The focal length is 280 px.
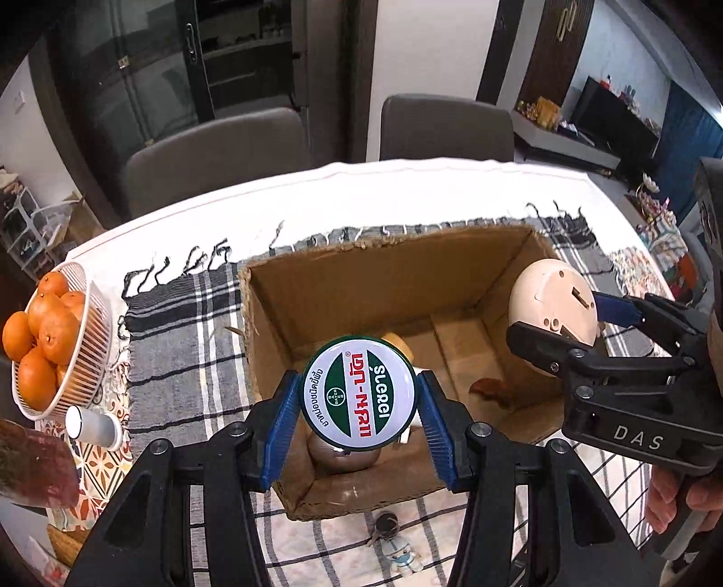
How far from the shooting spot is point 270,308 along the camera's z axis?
0.650ft

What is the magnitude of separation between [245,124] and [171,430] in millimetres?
473

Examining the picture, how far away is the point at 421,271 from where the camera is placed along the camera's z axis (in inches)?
8.43

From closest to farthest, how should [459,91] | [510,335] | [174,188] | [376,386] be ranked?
[376,386]
[510,335]
[174,188]
[459,91]

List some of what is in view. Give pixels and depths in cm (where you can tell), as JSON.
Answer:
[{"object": "small white cup", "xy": [93, 425]}, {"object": "checked cloth", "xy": [180, 324], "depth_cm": 29.5}, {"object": "tiny figurine", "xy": [400, 557]}, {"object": "open cardboard box", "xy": [385, 266], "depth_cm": 19.5}]

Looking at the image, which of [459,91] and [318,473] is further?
[459,91]

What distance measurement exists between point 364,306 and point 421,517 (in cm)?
21.6

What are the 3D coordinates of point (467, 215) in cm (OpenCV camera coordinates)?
(17.8, -14.9, 41.1)

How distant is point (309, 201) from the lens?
40.6 cm

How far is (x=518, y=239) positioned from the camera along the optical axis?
0.204m

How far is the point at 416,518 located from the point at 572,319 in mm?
227

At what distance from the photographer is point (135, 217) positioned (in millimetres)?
394

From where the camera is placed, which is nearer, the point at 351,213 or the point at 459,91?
the point at 351,213

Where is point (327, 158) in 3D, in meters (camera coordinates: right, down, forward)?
(-0.189, -0.902, 1.512)

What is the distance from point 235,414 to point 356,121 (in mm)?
1315

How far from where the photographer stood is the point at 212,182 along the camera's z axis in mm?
421

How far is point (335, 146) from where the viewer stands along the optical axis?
4.724ft

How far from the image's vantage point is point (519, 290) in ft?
0.439
